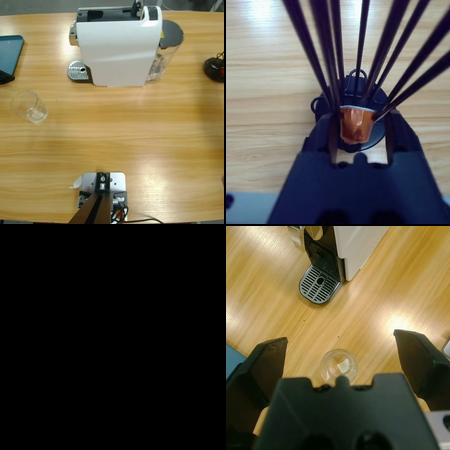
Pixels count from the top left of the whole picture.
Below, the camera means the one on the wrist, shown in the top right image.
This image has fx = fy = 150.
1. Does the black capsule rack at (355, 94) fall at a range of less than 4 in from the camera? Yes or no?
No.
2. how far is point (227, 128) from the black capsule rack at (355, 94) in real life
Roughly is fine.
That's roughly 7 in.
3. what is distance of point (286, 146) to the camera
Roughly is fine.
8 in or so.
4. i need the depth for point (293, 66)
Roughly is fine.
9 in from the camera.
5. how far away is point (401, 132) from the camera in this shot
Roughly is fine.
It's about 3 in away.
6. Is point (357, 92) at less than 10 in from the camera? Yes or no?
Yes.
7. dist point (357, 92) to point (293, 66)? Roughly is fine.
I'd say 4 in.
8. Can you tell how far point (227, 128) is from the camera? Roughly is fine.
About 9 in from the camera.
